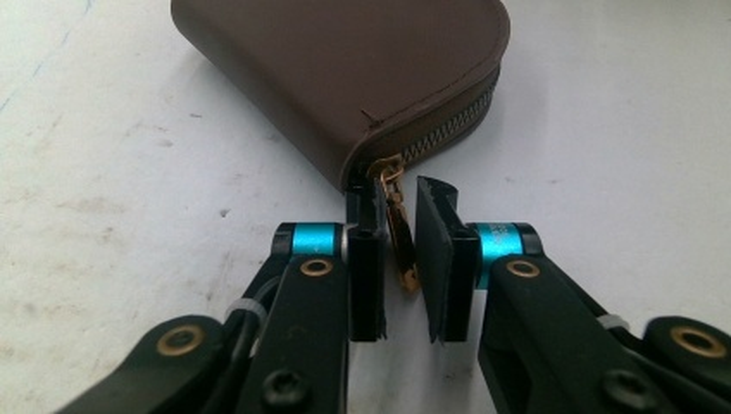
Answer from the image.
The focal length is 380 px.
Which lies at the greater depth: pixel (354, 266) or pixel (630, 138)?
Pixel (630, 138)
How far away from the viewer does pixel (273, 100) sit?
0.114 meters
whether pixel (211, 378) is farther from the viewer than pixel (499, 87)
(yes/no)
No
How far from pixel (557, 275) is pixel (273, 100)?
0.090 meters
Work out how far pixel (583, 45) is from the camera's viewpoint.
0.156 meters
I'd like the distance from the camera to pixel (557, 275).
0.069 meters
Length of the straight line joining pixel (354, 266) and pixel (630, 138)?
0.116 meters
Give the 3D distance separating pixel (583, 45) and pixel (499, 87).
0.047 meters
